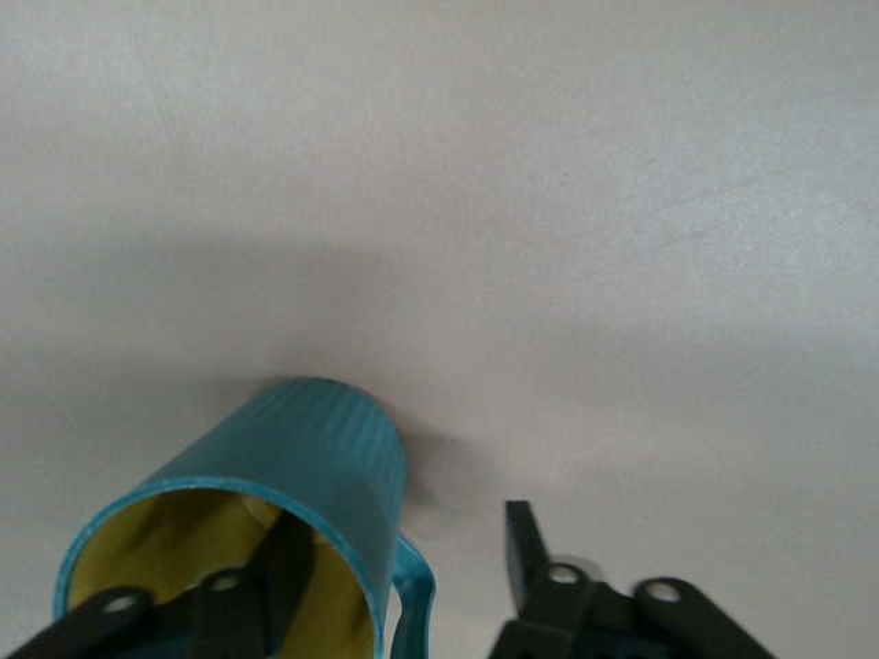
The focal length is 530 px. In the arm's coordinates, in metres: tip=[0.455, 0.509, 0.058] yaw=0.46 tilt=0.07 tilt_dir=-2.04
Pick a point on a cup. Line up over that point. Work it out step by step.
Cup: at (312, 452)
Spot straight below the gripper: (407, 525)
Offset right in the image: about -0.027 m
Offset up in the image: about 0.026 m
Image right, in the arm's axes = (cos(yaw), sin(yaw)) = (cos(0.46), sin(0.46)) = (0.896, 0.444)
Image up, in the arm's axes = (-sin(yaw), cos(yaw)) = (-0.444, 0.896)
Move = offset right * image right + offset up * image up = -0.027 * (0.896, 0.444) + 0.026 * (-0.444, 0.896) = (-0.036, 0.011) m
Target = tip + move = (0.455, 0.509) + (-0.036, 0.011) = (0.419, 0.520) m
Distance to move = sqrt((-0.036)^2 + 0.011^2) = 0.038 m
Lined up already (within 0.02 m)? 0.038 >= 0.02, so no
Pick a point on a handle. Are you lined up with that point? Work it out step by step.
Handle: at (414, 580)
Spot straight below the gripper: (407, 525)
Offset right in the image: about -0.003 m
Offset up in the image: about -0.043 m
Image right, in the arm's axes = (cos(yaw), sin(yaw)) = (cos(0.46), sin(0.46)) = (0.896, 0.444)
Image up, in the arm's axes = (-sin(yaw), cos(yaw)) = (-0.444, 0.896)
Move = offset right * image right + offset up * image up = -0.003 * (0.896, 0.444) + (-0.043) * (-0.444, 0.896) = (0.016, -0.040) m
Target = tip + move = (0.455, 0.509) + (0.016, -0.040) = (0.471, 0.469) m
Distance to move = sqrt(0.016^2 + (-0.040)^2) = 0.043 m
Lined up (within 0.02 m)? 0.043 >= 0.02, so no
